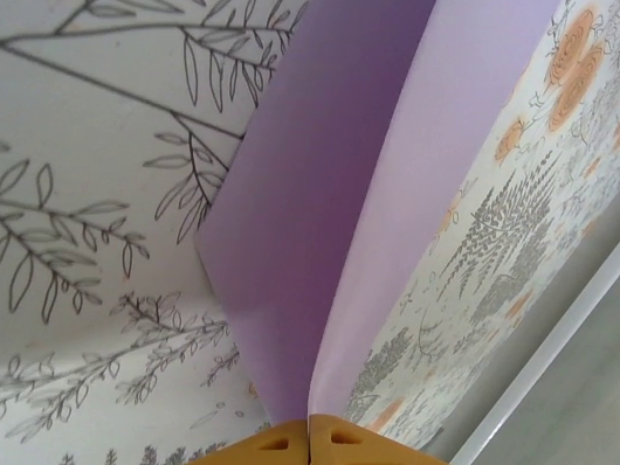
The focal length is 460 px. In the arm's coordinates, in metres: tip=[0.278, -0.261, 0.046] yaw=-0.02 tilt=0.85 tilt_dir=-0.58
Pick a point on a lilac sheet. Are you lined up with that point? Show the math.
Lilac sheet: pixel (277, 236)
Spot straight below the gripper: (203, 333)
Gap right in the image: about 0.017 m
Gap up in the image: about 0.029 m
Image right, in the arm's axes = (cos(yaw), sin(yaw)) = (cos(-0.02), sin(-0.02)) = (1.000, -0.020)
Image up, in the arm's axes = (-sin(yaw), cos(yaw)) = (0.020, 1.000)
Move = gap right * image right + gap up * image up = 0.017 * (1.000, -0.020) + 0.029 * (0.020, 1.000) = (0.018, 0.029) m
New position = tip + move = (0.278, -0.261) + (0.018, 0.029) = (0.296, -0.232) m
Length of the move = sqrt(0.018^2 + 0.029^2) = 0.034 m
Lined up (within 0.02 m)? 0.034 >= 0.02, so no
